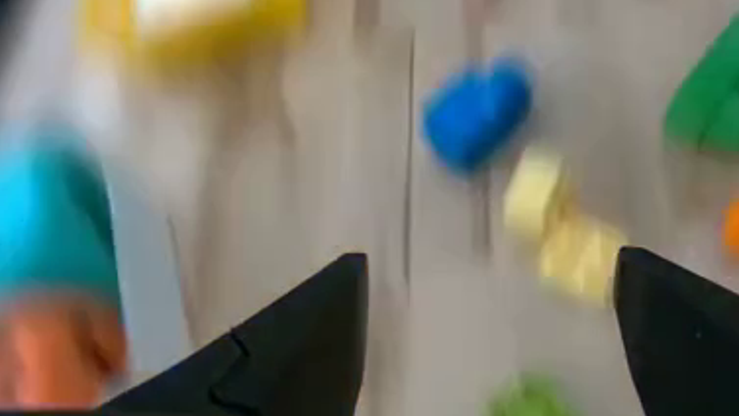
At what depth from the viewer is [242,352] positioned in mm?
73

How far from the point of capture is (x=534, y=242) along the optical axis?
0.300 meters

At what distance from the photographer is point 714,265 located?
0.882ft

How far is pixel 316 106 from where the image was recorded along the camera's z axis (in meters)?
0.390

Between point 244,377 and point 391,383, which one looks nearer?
point 244,377

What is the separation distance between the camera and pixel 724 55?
0.883ft

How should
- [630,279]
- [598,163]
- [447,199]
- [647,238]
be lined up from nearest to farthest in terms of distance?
[630,279] < [647,238] < [598,163] < [447,199]

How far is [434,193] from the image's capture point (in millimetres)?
337

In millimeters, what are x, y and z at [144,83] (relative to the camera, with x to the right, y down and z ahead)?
(-156, -88, 456)

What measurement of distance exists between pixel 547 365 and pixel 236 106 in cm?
25.1

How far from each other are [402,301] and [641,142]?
143 mm

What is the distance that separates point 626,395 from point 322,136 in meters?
0.216

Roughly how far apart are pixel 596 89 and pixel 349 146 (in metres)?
0.142

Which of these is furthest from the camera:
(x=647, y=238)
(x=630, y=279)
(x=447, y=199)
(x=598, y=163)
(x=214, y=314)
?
(x=214, y=314)

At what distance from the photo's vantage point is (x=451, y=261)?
318 mm

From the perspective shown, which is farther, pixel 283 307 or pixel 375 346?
pixel 375 346

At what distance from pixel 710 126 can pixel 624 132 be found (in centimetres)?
4.5

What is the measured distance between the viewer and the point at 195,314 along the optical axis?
1.193 feet

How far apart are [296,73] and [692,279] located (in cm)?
34.6

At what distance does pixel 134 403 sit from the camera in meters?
0.063

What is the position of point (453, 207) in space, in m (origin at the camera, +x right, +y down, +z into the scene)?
(0.044, -0.001, 0.329)

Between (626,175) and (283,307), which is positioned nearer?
(283,307)

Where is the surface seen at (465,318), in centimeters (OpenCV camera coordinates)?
(4.7, 5.3, 30.4)
